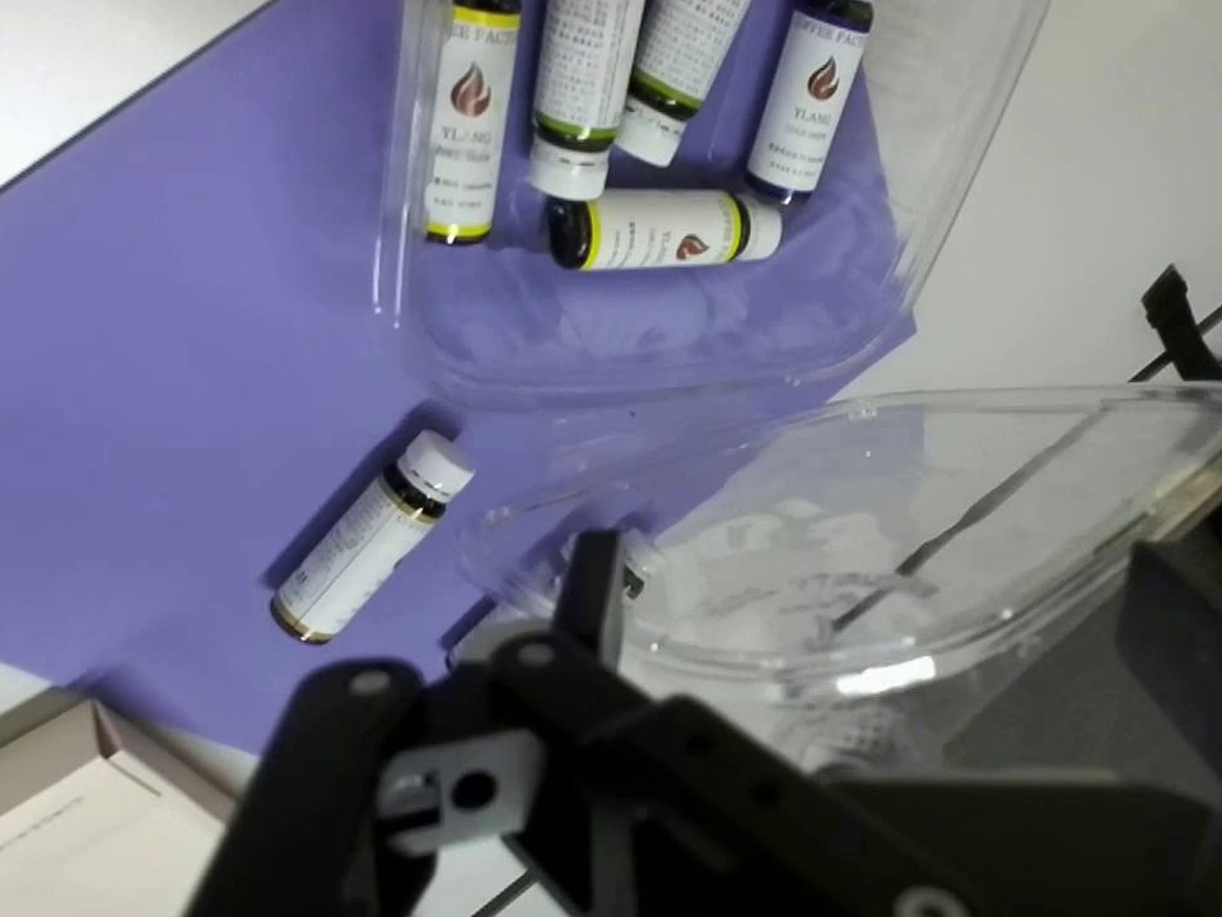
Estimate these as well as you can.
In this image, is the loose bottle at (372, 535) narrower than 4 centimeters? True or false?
True.
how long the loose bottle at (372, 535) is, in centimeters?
8.1 centimeters.
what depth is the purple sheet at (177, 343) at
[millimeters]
249 millimeters.
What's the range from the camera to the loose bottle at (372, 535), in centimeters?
30.2 centimeters.
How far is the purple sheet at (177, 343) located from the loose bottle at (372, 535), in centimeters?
8.4 centimeters.
